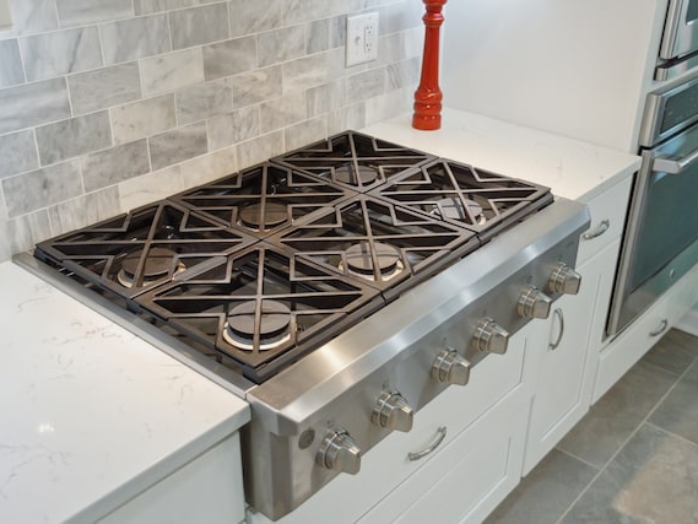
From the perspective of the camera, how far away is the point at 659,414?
7.95ft

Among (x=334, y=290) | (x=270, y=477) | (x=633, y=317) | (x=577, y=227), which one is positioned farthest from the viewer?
(x=633, y=317)

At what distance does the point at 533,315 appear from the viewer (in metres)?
1.44

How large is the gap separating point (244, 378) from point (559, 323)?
954 mm

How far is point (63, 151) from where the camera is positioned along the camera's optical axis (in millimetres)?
1385

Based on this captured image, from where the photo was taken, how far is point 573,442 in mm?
2301

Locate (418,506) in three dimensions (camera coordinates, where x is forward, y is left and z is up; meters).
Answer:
(1.50, -0.13, -0.46)

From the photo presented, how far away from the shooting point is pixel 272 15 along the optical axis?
1.65 meters

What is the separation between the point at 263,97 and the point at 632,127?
844 mm

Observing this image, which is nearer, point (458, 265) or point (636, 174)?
point (458, 265)

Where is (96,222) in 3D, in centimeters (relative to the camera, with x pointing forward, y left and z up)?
(148, 46, 7)

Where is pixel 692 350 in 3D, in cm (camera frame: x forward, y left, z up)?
(272, -117, -30)

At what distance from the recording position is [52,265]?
1334 millimetres

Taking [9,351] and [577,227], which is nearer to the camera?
[9,351]

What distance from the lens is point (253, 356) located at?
107 cm

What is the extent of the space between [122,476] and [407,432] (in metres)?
0.50

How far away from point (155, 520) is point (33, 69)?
0.75 metres

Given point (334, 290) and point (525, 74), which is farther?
point (525, 74)

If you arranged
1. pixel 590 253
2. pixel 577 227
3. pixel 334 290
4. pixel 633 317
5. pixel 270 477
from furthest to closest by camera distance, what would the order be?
pixel 633 317
pixel 590 253
pixel 577 227
pixel 334 290
pixel 270 477

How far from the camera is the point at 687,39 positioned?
1831 mm

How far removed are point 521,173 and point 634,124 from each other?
1.08 feet

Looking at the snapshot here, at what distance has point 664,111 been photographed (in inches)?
73.1

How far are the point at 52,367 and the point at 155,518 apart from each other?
0.26 m
